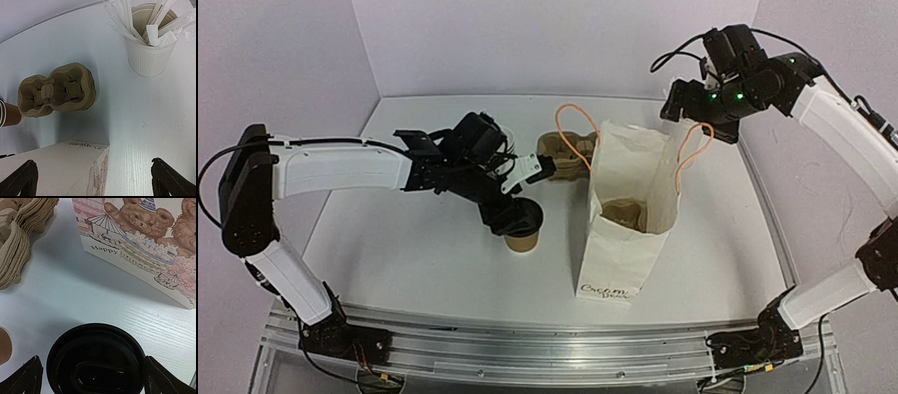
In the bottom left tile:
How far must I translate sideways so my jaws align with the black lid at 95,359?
About 0.2 cm to the right.
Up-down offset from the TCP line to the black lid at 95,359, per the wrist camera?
Looks like 0.2 cm up.
